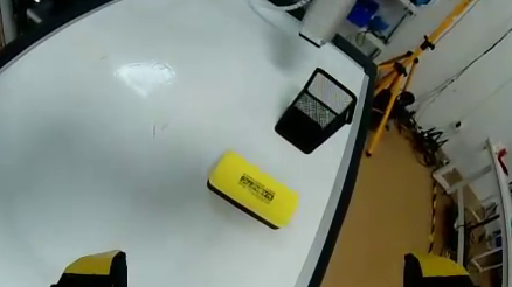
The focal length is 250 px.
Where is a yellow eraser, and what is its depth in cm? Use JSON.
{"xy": [237, 180], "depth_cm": 29.4}
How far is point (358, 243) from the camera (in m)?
1.32
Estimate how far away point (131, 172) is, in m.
0.26
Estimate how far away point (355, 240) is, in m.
1.33
